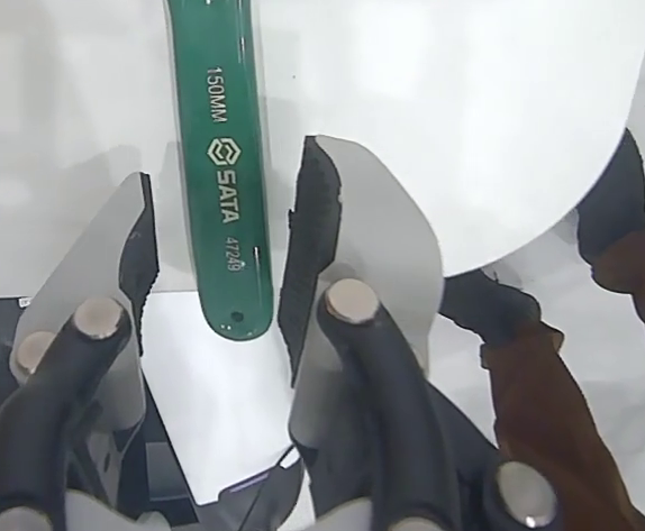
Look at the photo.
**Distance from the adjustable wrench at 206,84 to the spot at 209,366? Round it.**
51 centimeters

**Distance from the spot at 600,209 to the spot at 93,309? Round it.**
87 centimeters

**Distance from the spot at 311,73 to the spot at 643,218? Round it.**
86 centimeters

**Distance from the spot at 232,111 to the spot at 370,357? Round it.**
6 centimeters

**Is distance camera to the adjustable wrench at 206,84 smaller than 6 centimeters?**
no

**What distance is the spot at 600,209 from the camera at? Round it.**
83 centimeters

